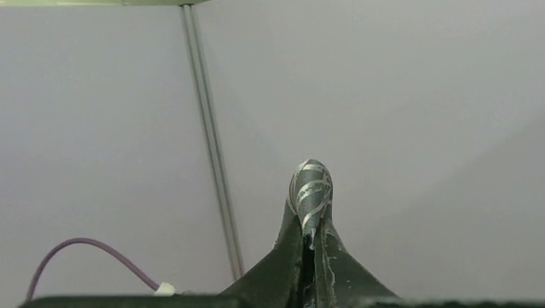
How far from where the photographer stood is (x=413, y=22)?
0.732 meters

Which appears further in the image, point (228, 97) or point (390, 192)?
point (228, 97)

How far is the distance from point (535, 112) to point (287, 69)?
51.1 centimetres

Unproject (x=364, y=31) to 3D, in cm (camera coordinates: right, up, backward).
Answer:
(18.1, 23.8, -79.7)

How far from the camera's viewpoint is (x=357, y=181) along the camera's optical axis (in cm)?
90.0

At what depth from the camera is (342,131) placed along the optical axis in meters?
0.890

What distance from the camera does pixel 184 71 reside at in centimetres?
109.7

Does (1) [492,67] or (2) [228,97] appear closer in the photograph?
(1) [492,67]

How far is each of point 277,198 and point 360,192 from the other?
0.829 ft

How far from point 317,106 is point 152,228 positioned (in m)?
0.506

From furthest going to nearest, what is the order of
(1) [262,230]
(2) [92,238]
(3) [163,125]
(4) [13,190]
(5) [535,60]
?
1. (1) [262,230]
2. (3) [163,125]
3. (2) [92,238]
4. (4) [13,190]
5. (5) [535,60]

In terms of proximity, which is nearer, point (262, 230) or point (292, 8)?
point (292, 8)

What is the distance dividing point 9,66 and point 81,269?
431 mm

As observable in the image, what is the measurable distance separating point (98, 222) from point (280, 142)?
17.65 inches

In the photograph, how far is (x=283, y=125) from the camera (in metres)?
0.993

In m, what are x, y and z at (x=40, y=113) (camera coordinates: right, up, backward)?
(-0.452, 0.078, -0.856)

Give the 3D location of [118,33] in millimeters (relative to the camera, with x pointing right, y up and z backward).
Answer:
(-342, 269, -971)

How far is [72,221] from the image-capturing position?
2.961 feet

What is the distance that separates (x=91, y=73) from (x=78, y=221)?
1.039ft

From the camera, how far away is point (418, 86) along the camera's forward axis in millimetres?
756

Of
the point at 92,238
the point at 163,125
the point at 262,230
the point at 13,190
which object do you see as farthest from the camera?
the point at 262,230

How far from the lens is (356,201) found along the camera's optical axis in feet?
3.008

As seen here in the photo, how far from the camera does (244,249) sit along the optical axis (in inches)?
48.17
